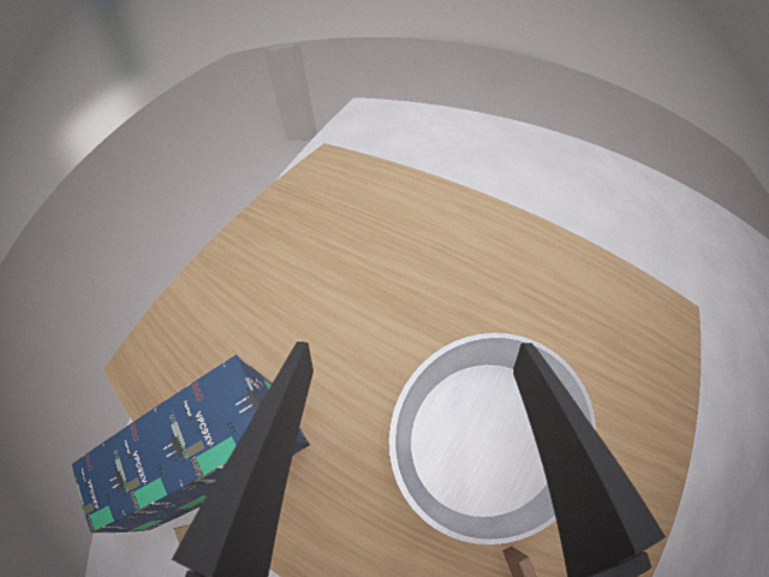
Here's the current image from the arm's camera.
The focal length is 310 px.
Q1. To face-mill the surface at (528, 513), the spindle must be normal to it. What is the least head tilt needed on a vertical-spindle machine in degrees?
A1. 60 deg

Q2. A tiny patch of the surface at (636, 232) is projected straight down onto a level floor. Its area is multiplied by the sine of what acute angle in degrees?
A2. 90 deg

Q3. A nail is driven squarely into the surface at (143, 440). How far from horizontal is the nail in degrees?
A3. 90 deg

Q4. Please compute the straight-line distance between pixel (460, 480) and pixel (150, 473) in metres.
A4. 0.171 m

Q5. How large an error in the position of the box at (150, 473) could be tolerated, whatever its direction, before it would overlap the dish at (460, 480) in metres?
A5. 0.050 m

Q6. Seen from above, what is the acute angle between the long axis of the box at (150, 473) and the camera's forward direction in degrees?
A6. 58 deg

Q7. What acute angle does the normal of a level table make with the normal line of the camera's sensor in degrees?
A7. 33 deg

